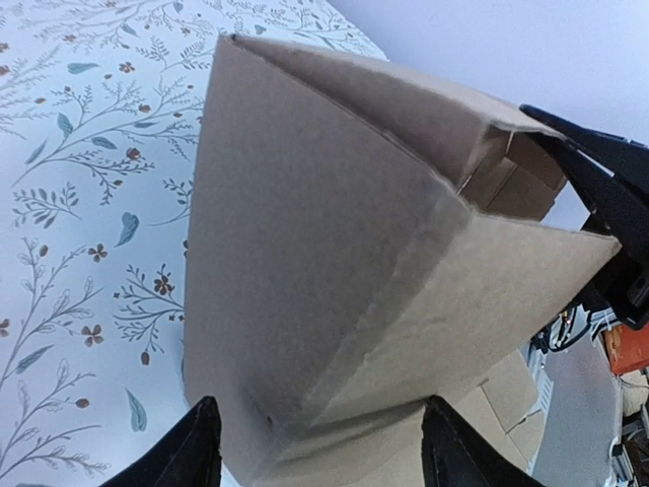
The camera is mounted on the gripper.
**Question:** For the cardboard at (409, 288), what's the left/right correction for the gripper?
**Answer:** right: 12 mm

